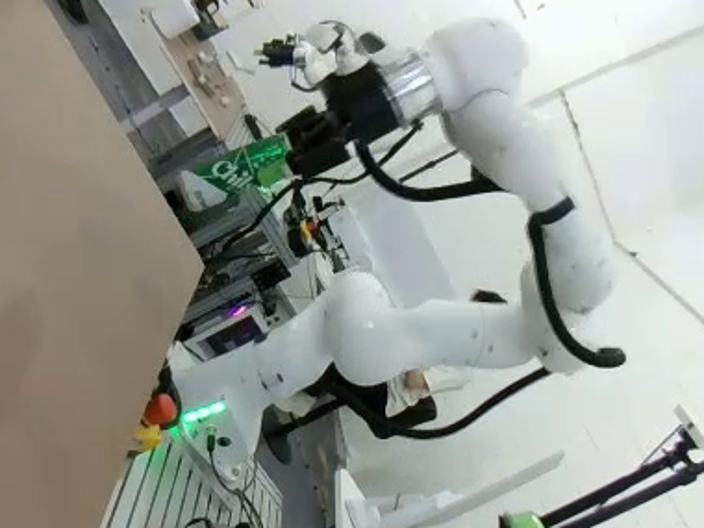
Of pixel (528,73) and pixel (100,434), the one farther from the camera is pixel (528,73).
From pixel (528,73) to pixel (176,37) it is 2.4 m.
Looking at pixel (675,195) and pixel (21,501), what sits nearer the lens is pixel (21,501).
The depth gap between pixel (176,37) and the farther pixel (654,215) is 1.9 m.
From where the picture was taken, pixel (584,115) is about 4.1 m away.
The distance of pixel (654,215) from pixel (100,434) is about 4.4 m.
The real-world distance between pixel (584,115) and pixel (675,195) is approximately 0.9 m.
